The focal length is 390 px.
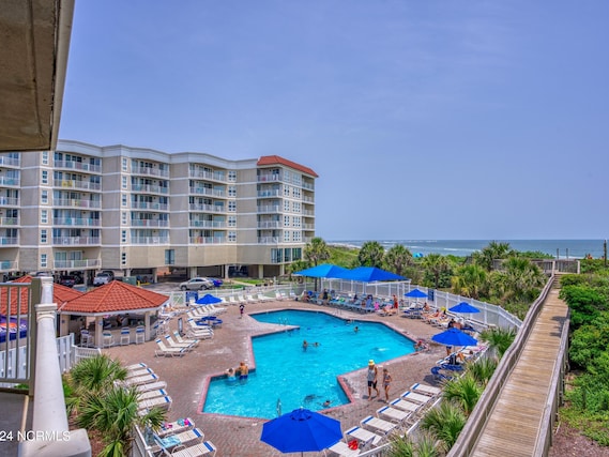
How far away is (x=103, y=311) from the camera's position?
1965 centimetres

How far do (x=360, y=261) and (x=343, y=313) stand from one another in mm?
10386

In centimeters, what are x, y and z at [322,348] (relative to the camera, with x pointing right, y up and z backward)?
(103, -674, -2171)

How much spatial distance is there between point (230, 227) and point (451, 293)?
32.5 meters

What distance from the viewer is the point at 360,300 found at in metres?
31.3

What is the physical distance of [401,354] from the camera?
1993 cm

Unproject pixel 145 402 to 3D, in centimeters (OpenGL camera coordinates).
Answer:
(-505, -553, -1241)

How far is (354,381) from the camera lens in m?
15.6

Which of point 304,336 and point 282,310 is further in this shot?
point 282,310

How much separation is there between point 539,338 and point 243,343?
14.2 meters

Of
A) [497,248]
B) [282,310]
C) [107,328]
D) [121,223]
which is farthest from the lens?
[121,223]

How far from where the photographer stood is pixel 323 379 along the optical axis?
658 inches

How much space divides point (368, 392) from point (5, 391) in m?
11.6

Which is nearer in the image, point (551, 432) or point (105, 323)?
point (551, 432)

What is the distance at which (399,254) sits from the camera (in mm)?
36043

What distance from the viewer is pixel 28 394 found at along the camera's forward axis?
496cm

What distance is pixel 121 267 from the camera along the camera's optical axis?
4438 cm

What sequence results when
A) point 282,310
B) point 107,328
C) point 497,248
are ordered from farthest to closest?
1. point 497,248
2. point 282,310
3. point 107,328

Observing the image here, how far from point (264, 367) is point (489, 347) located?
32.6 ft

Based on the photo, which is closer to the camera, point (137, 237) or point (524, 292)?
point (524, 292)

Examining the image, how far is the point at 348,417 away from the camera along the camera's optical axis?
1229 cm

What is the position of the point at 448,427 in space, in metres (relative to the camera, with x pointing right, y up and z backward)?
(3.44, -4.73, -9.07)

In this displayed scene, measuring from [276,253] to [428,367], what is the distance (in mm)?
34328
